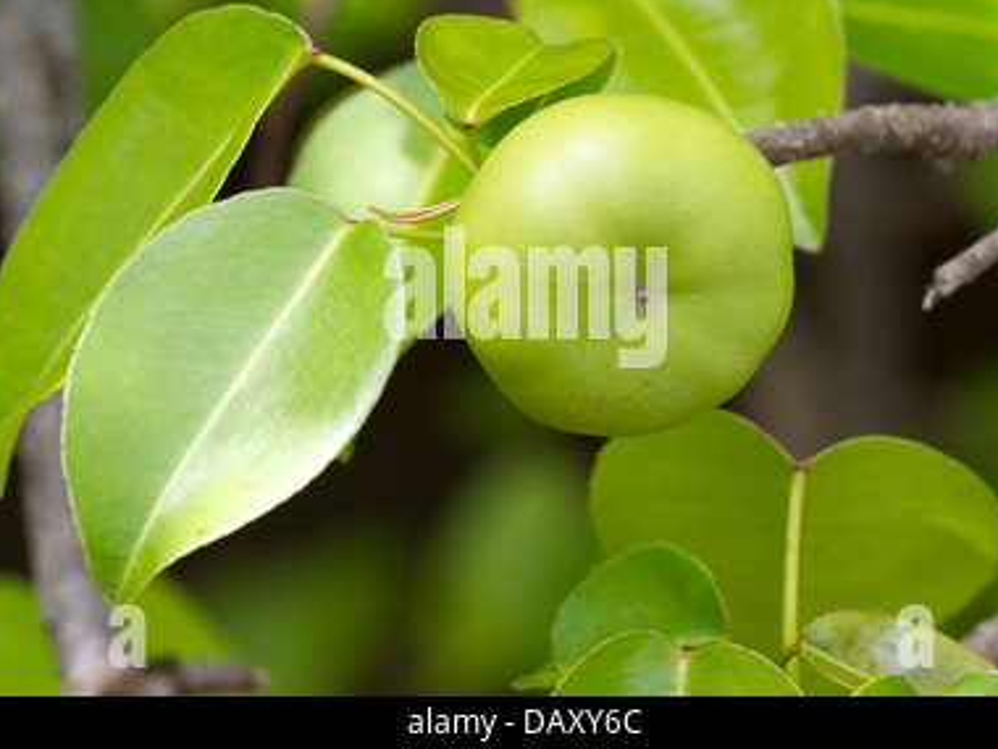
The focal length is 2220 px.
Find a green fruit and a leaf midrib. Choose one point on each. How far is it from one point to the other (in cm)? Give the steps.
Green fruit: pixel (655, 222), depth ~ 24.3 cm
Leaf midrib: pixel (232, 398), depth ~ 24.6 cm
Offset across the image ~ 5.1 cm
Depth offset = 24.6 - 24.3 = 0.3 cm
Distance = sqrt(offset across the image**2 + depth offset**2) = sqrt(5.1**2 + 0.3**2) = 5.1 cm
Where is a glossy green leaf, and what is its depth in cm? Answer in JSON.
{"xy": [124, 198], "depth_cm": 26.8}
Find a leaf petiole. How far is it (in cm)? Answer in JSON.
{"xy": [395, 101], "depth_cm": 27.1}
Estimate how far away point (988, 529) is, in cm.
31.0
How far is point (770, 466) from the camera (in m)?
0.30
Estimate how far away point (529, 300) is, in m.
0.24
